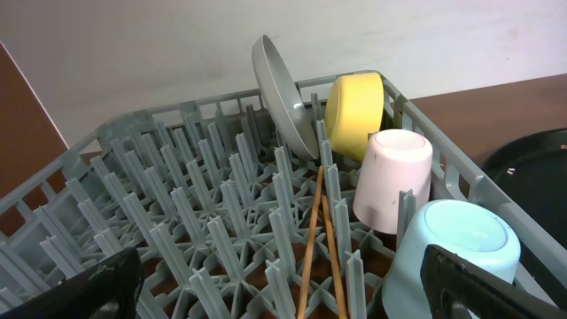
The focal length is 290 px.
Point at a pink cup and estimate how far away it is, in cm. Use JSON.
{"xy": [399, 156], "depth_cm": 25.0}
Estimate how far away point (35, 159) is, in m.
0.586
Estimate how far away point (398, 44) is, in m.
0.548
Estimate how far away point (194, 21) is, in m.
0.538
